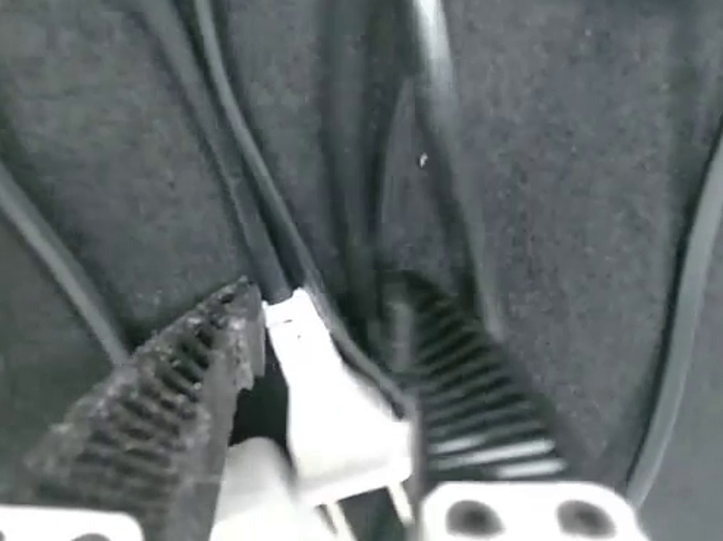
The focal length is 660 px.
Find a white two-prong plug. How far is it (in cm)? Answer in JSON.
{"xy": [348, 443], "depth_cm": 12.6}
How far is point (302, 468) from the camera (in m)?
0.126
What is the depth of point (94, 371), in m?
0.118
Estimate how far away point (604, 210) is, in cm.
12.8
